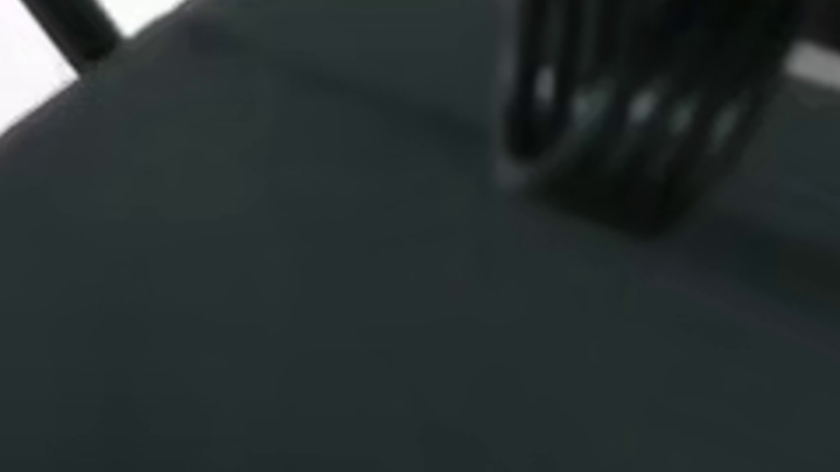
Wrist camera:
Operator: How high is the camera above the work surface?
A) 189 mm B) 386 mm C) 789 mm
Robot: B
